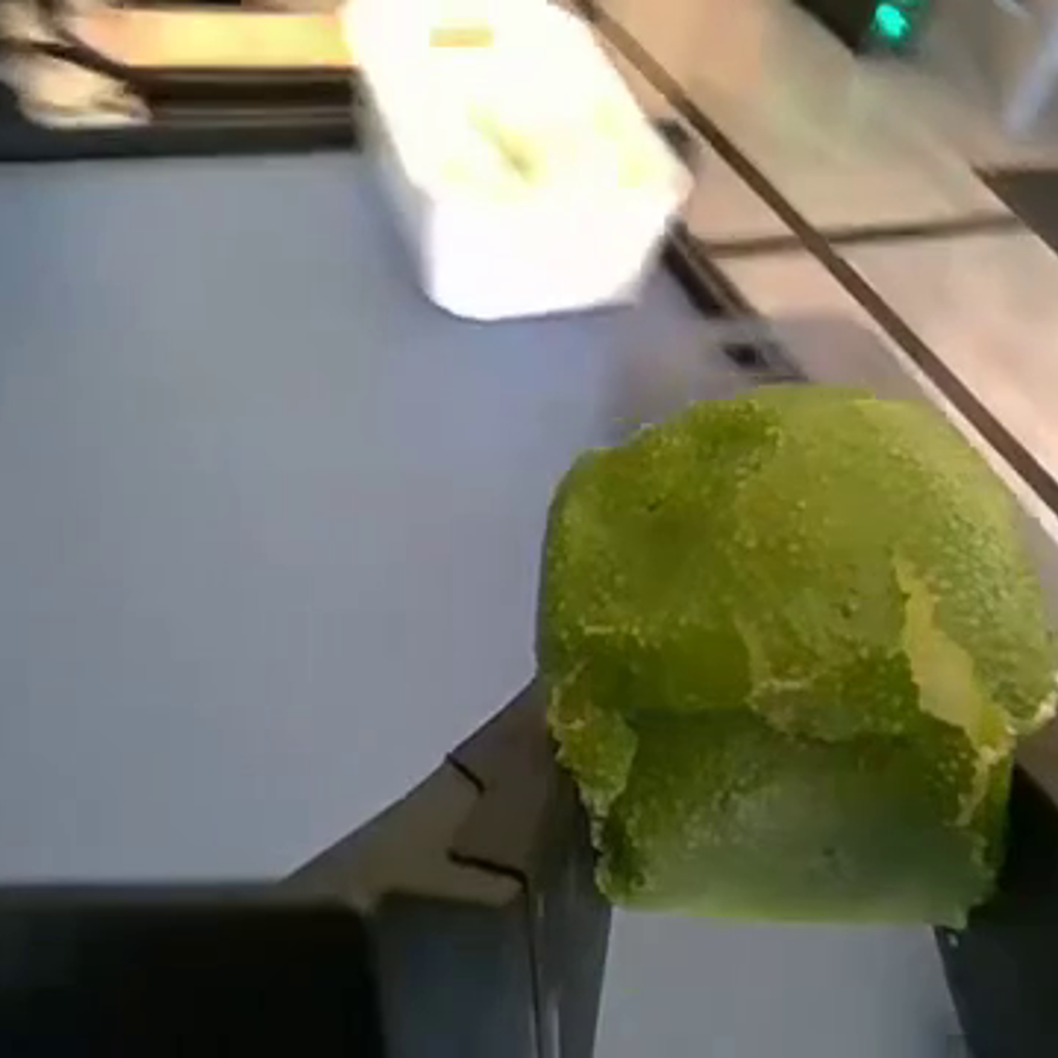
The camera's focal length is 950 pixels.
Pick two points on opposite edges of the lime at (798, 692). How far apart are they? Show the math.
Real size ≈ 4.7 cm
Edges: (793, 921), (807, 387)
Size in the image = √((807 - 793)² + (921 - 387)²) = 534 px
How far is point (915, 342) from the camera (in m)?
2.188
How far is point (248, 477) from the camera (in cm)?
43.0
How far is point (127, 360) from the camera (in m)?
0.462
